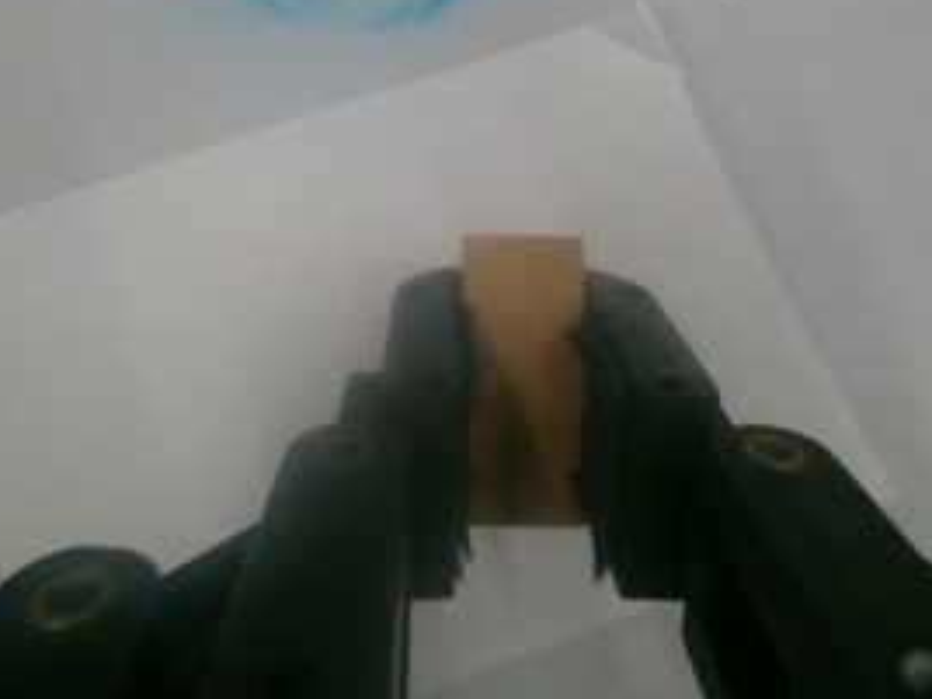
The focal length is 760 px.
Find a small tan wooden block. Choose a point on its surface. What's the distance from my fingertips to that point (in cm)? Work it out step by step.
Where the fingertips would meet: at (514, 356), depth ≈ 11.2 cm
Small tan wooden block: at (519, 269), depth ≈ 9.7 cm
Forward = object depth - fingertip depth = 9.7 - 11.2 = -1.5 cm
Right of the fingertips ≈ 0.0 cm
Down from the fingertips ≈ -1.2 cm
Straight-line distance = √(forward² + right² + down²) = √((-1.5)² + 0.0² + (-1.2)²) = 1.9 cm
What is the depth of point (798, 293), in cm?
14.3
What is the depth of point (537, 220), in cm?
14.4
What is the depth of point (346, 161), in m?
0.145
